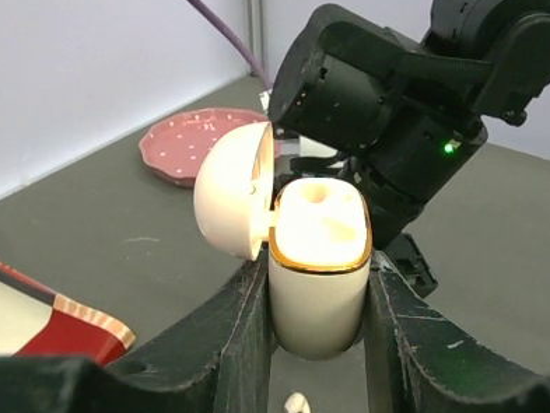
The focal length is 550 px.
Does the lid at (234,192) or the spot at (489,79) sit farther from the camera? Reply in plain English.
The spot at (489,79) is further away.
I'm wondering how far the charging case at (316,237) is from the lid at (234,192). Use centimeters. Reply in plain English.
That's roughly 2.1 centimetres.
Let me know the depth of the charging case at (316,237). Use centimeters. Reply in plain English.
11.9 centimetres.
